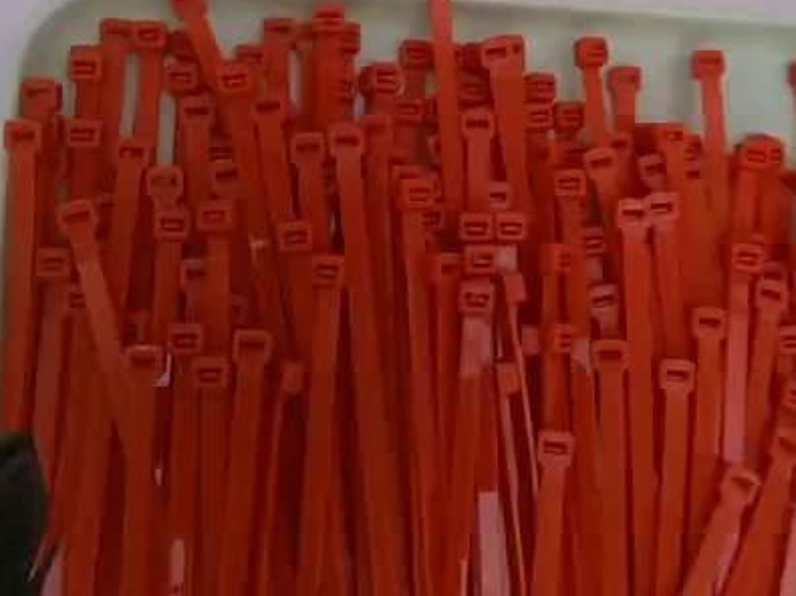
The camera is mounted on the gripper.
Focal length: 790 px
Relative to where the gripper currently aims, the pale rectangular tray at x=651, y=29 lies 6.9 centimetres right and 1.0 centimetres up.
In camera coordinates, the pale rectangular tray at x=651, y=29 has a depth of 24.3 centimetres.
